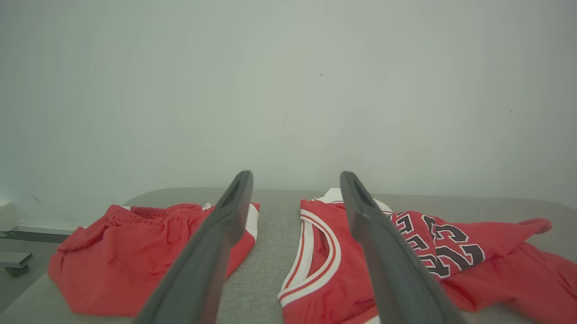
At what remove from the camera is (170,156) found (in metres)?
0.62

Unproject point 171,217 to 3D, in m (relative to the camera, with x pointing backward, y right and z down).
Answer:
(-0.309, -0.170, 0.066)

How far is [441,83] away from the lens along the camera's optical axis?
57.6cm

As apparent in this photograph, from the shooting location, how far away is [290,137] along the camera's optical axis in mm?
615

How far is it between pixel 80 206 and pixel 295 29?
840mm

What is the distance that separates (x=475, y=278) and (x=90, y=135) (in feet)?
2.92

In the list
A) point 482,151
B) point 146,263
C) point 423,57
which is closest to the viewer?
point 146,263

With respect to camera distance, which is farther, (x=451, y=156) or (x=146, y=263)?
(x=451, y=156)

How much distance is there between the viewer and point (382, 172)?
0.66 m

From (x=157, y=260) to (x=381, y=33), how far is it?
2.144ft

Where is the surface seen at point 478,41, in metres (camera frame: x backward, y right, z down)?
(-0.538, 0.491, -0.339)

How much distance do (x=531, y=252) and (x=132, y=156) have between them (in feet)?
2.86

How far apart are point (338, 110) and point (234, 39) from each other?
1.042 ft

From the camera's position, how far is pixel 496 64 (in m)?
0.56

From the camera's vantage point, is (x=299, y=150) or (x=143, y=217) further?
(x=299, y=150)

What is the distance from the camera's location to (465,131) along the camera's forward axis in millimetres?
624

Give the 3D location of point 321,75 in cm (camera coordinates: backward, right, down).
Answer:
(-56.1, 8.3, -24.8)

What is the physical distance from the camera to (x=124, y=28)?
0.50m

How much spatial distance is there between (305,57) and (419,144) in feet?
1.34

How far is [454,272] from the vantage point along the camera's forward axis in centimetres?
26.1

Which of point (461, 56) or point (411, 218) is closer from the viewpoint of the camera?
point (411, 218)

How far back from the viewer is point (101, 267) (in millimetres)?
231

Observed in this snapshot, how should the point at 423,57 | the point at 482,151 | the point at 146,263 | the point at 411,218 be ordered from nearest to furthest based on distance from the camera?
1. the point at 146,263
2. the point at 411,218
3. the point at 423,57
4. the point at 482,151
